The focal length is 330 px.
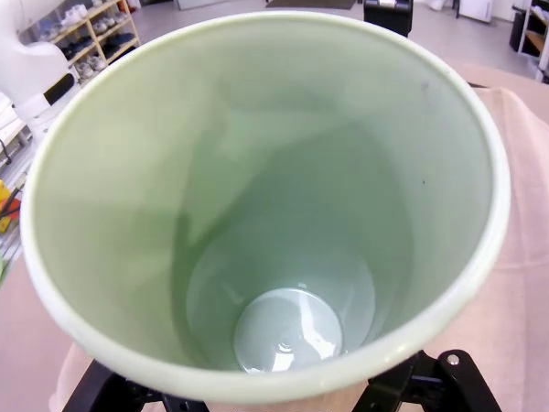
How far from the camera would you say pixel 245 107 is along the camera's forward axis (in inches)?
4.53

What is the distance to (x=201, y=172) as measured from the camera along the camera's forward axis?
0.124m

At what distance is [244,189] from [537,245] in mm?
213

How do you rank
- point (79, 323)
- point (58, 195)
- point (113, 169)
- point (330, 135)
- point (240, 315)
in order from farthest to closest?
point (240, 315), point (330, 135), point (113, 169), point (58, 195), point (79, 323)

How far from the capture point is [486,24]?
2395 mm

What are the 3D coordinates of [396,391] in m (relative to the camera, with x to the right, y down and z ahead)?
(0.033, 0.050, 0.076)

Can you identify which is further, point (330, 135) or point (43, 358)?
point (43, 358)

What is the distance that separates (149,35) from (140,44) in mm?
229

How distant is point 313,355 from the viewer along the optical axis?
15.6cm

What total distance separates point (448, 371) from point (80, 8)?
3050 mm

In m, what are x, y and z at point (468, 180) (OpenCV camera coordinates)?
(0.047, -0.006, 0.070)

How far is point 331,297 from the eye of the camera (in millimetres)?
166

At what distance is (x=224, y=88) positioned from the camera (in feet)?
0.359

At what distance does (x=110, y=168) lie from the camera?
0.310 feet

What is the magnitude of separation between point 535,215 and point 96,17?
3197mm

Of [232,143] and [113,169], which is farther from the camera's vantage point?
[232,143]

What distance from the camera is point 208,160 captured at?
0.402 feet

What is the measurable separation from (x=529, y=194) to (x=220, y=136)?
0.246 metres

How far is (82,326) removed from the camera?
4.9cm

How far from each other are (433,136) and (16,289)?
33.1cm

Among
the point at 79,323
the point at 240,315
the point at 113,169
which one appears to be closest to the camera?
the point at 79,323

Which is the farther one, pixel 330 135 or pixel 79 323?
pixel 330 135

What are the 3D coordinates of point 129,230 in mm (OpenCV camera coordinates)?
(-48, 8, 103)
